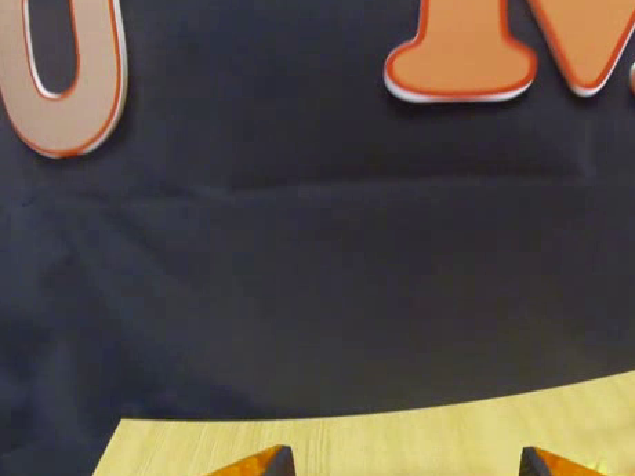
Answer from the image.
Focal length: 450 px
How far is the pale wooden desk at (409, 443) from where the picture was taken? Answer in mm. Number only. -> 440
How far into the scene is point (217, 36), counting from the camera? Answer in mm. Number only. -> 342
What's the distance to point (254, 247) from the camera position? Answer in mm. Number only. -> 422
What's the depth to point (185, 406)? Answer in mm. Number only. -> 540
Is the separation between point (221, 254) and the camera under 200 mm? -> nope
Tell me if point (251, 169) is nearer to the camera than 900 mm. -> yep
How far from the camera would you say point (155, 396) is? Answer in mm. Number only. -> 539
